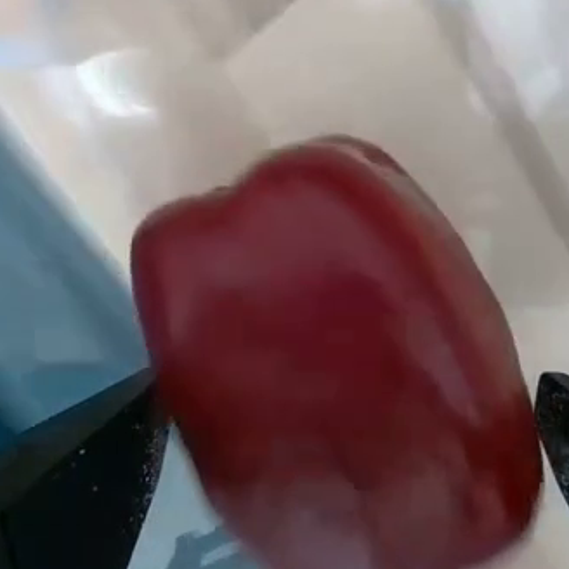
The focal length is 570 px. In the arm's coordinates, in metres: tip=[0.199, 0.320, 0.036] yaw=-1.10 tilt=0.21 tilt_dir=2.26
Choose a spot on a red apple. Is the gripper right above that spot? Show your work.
Red apple: at (333, 434)
Where the gripper would land: (360, 393)
Offset right in the image: about -0.002 m
Offset up in the image: about 0.003 m
Image right, in the arm's axes = (cos(yaw), sin(yaw)) = (cos(-1.10), sin(-1.10)) = (0.454, -0.891)
Image up, in the arm's axes = (-sin(yaw), cos(yaw)) = (0.891, 0.454)
Move = offset right * image right + offset up * image up = -0.002 * (0.454, -0.891) + 0.003 * (0.891, 0.454) = (0.002, 0.003) m
Goal = tip + move = (0.199, 0.320) + (0.002, 0.003) = (0.201, 0.323) m
Distance to move = sqrt(0.002^2 + 0.003^2) = 0.004 m
Lined up (within 0.02 m)? 0.004 < 0.02, so yes
